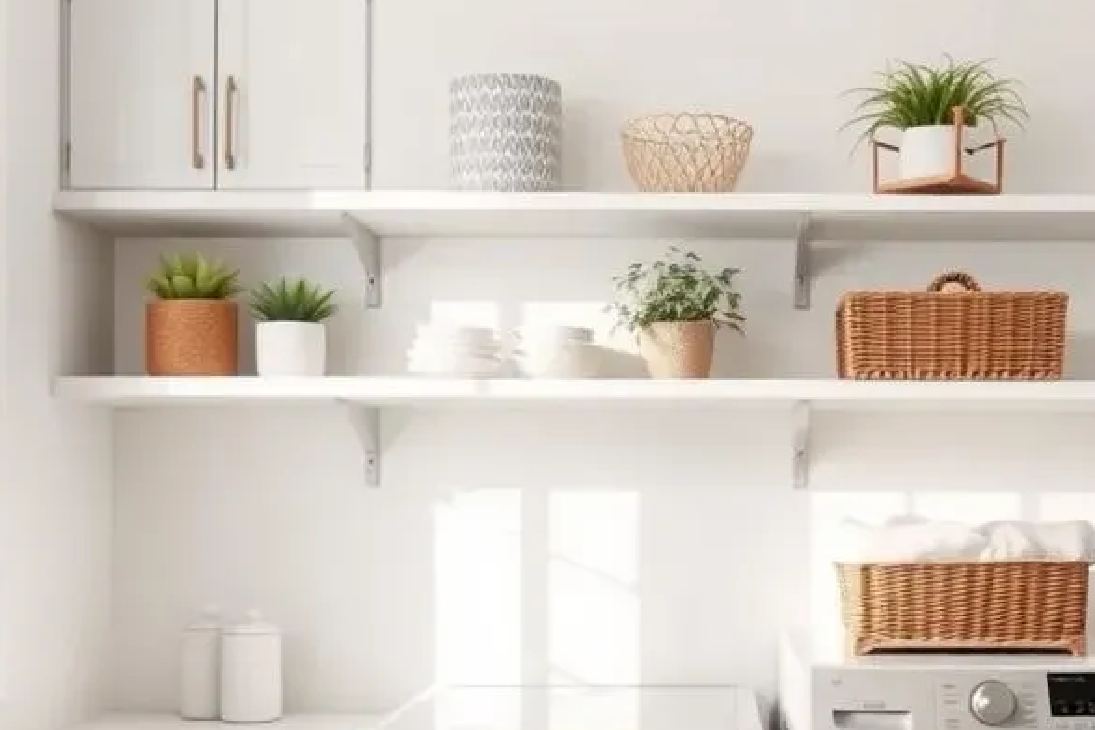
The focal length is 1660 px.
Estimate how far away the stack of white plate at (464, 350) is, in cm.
308.2
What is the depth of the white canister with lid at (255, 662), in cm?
315.0
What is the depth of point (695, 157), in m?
3.10
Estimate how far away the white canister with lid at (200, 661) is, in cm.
318.4
